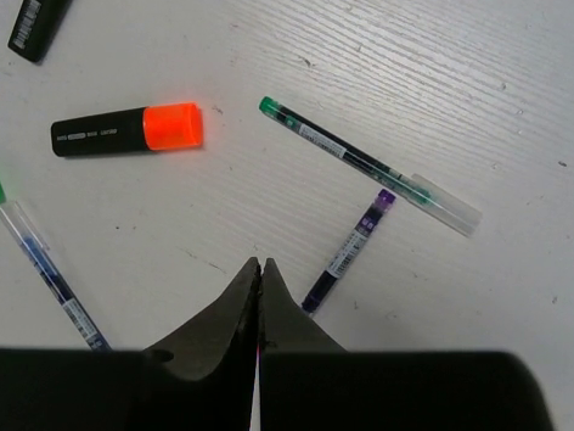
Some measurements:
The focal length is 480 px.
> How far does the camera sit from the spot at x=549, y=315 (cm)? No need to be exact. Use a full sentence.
From the viewpoint of this photo, the spot at x=549, y=315 is 26 centimeters away.
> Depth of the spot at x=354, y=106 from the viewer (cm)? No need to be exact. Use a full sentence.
The estimated depth of the spot at x=354, y=106 from the camera is 28 centimeters.
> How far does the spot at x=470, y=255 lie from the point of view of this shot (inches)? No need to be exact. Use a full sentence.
The spot at x=470, y=255 lies at roughly 11 inches from the camera.
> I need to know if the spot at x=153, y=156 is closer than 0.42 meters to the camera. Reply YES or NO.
YES
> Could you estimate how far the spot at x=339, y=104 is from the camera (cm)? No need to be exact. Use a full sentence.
The range from the camera to the spot at x=339, y=104 is 28 centimeters.
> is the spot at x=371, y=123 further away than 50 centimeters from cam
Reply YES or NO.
NO
